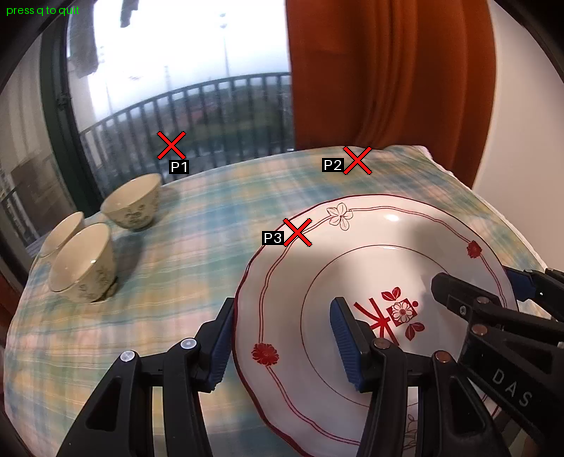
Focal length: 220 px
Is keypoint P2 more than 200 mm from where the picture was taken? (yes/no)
yes
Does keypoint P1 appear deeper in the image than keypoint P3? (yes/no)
yes
